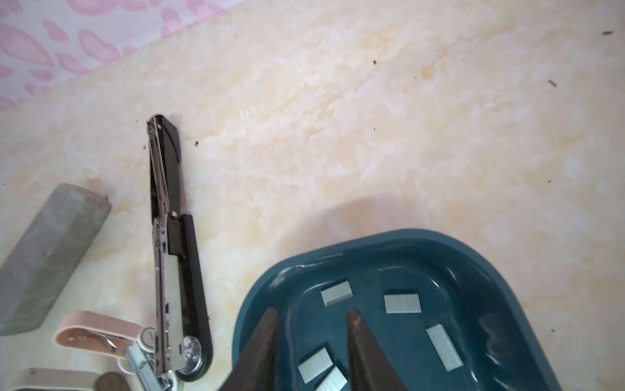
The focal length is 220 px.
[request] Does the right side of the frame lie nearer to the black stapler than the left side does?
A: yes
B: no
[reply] B: no
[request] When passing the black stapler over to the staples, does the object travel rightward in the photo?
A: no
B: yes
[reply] B: yes
